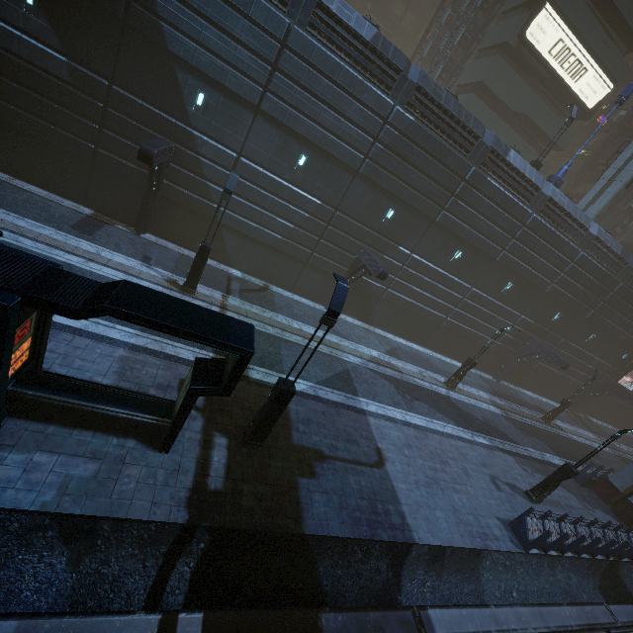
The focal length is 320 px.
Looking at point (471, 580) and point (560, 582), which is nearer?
point (471, 580)

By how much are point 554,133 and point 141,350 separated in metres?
39.0

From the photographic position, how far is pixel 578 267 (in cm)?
2398

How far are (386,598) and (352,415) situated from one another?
230 inches

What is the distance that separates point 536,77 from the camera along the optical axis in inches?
1104

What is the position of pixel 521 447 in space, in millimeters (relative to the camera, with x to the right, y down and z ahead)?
(12594, 8042, 19422)

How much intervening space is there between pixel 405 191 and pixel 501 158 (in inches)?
250

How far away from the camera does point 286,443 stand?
1030 cm

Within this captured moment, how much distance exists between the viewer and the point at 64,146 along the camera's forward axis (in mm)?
14828

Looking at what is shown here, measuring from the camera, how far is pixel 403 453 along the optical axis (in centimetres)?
1298

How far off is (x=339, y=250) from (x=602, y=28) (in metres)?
32.0

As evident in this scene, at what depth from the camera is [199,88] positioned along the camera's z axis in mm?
14727

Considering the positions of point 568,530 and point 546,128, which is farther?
point 546,128

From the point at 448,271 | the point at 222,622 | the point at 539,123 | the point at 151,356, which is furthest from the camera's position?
the point at 539,123

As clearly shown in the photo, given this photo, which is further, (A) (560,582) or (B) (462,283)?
(B) (462,283)

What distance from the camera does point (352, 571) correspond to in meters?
8.73

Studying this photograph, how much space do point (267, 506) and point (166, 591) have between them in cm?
260

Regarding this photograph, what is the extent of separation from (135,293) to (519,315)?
2764 cm

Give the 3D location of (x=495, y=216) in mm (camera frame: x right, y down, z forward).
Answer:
(11572, -6507, 20516)

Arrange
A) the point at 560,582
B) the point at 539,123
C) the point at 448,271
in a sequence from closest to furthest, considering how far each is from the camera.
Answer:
the point at 560,582, the point at 448,271, the point at 539,123

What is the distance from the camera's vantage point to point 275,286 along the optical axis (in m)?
20.5

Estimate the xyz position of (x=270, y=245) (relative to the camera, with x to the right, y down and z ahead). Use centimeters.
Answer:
(-276, -424, 1898)

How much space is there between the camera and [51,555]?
19.8 ft
